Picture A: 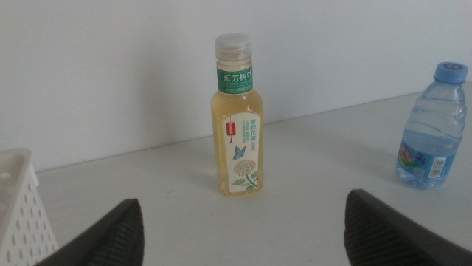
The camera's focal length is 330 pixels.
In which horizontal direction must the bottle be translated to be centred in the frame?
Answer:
Left
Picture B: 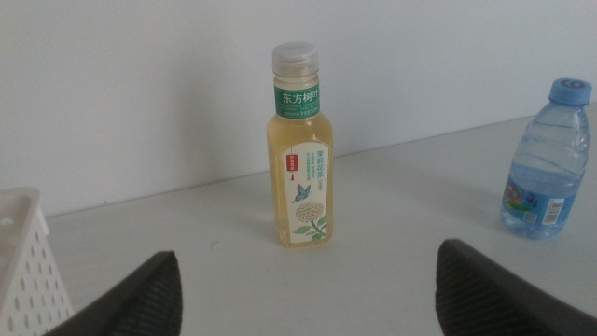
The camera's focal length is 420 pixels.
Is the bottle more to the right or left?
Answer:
Right
